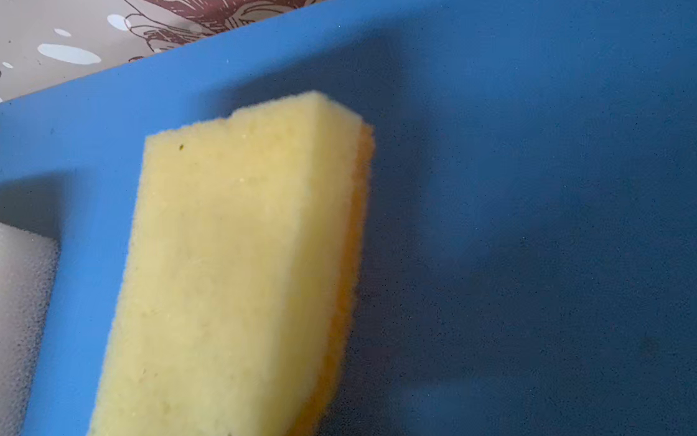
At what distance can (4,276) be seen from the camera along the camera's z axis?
0.128 meters

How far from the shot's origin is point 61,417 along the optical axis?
128 mm

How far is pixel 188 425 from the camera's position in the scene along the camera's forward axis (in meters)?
0.086

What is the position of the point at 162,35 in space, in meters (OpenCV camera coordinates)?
(-0.161, -0.148, 0.332)

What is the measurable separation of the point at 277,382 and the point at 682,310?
0.251 feet

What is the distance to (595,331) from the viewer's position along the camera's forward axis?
0.314 ft

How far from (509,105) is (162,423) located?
0.109 metres

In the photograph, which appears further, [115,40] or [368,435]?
[115,40]

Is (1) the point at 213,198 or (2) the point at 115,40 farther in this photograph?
(2) the point at 115,40

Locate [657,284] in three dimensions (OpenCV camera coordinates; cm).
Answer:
(5.7, 1.2, 9.5)

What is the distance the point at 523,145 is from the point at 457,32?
36 mm

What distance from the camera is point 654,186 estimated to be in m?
0.100

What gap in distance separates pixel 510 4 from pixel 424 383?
93 millimetres

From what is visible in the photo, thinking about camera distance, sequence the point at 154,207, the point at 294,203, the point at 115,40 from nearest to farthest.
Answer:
the point at 294,203 → the point at 154,207 → the point at 115,40

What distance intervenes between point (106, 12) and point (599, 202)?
1.192ft

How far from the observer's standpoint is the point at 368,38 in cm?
13.2

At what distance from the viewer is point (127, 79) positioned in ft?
0.545

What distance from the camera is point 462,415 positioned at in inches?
3.85

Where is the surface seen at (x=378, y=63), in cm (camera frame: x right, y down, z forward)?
(0.7, -4.3, 12.8)

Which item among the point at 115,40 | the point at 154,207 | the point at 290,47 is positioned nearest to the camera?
the point at 154,207

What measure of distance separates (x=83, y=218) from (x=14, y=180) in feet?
0.206

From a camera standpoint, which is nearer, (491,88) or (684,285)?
(684,285)

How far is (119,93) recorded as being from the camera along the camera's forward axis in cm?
16.5
